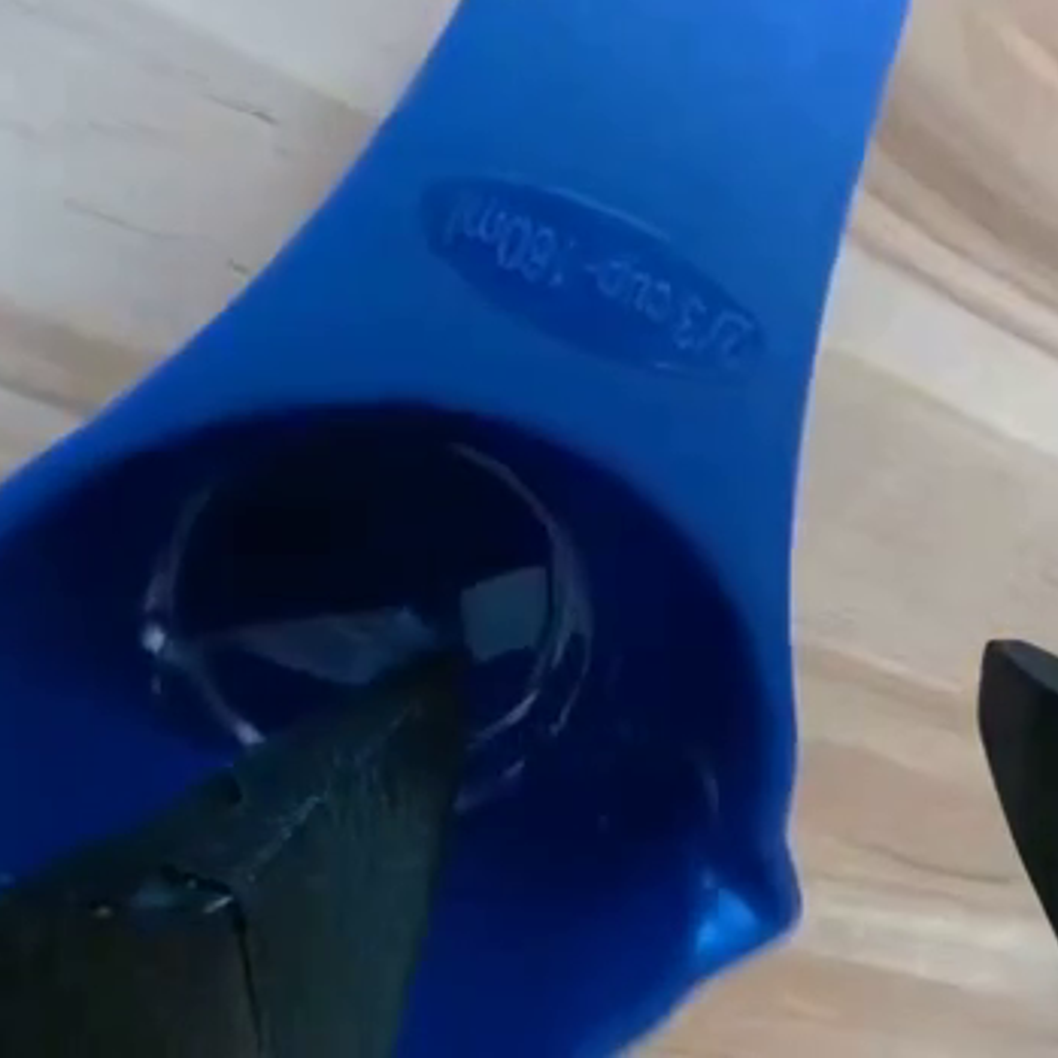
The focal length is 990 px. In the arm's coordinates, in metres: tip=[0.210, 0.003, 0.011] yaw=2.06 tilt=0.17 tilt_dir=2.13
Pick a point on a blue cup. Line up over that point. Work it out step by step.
Blue cup: at (380, 574)
Spot straight below the gripper: (733, 681)
Gap right in the picture ≈ -0.039 m
Gap up in the picture ≈ 0.007 m
Picture right, in the arm's axes = (cos(yaw), sin(yaw)) = (cos(2.06), sin(2.06)) = (-0.470, 0.883)
Picture up, in the arm's axes = (-sin(yaw), cos(yaw)) = (-0.883, -0.470)
Move = gap right · picture right + gap up · picture up = -0.039 · (-0.470, 0.883) + 0.007 · (-0.883, -0.470) = (0.012, -0.038) m
New position = tip + move = (0.210, 0.003) + (0.012, -0.038) = (0.222, -0.035) m
Length of the move = √(0.012² + (-0.038)²) = 0.040 m
Lined up before moving (within 0.02 m)? 0.040 ≥ 0.02, so no
